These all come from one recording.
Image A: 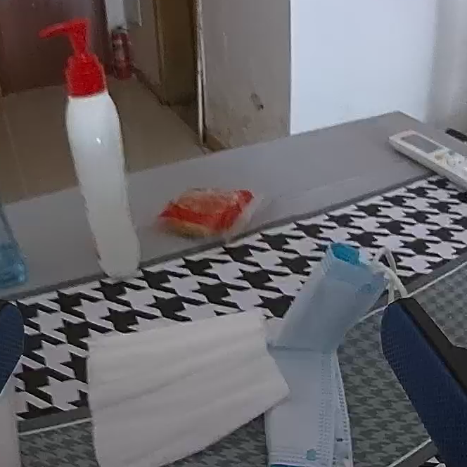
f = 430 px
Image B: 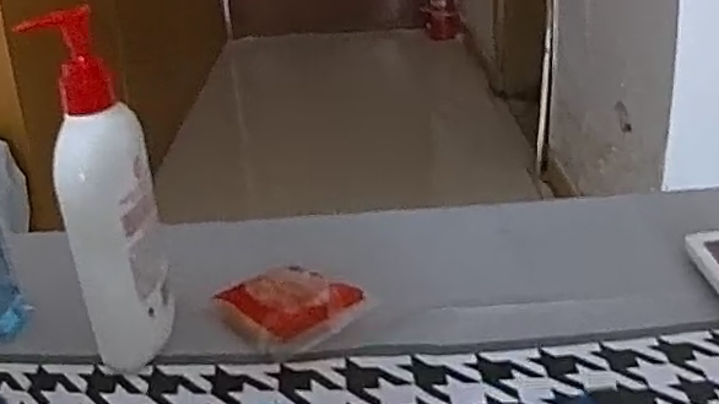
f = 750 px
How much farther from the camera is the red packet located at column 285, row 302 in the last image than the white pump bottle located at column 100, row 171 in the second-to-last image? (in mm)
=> 126
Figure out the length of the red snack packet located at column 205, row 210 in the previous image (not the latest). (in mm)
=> 78
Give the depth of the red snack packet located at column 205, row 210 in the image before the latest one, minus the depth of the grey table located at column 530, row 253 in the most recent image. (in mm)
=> -101
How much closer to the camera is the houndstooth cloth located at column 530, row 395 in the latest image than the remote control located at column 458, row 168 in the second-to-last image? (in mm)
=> 61
